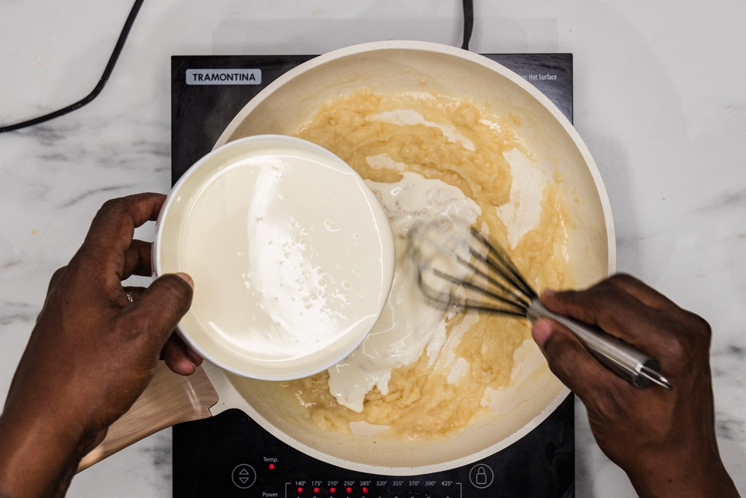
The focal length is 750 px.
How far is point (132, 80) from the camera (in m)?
0.602
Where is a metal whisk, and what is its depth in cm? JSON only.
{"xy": [508, 292], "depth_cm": 56.5}
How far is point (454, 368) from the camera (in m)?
0.590
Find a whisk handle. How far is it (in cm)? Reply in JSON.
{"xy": [608, 350], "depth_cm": 41.3}
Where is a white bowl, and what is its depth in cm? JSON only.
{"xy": [237, 296], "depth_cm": 48.3}
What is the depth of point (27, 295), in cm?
60.2
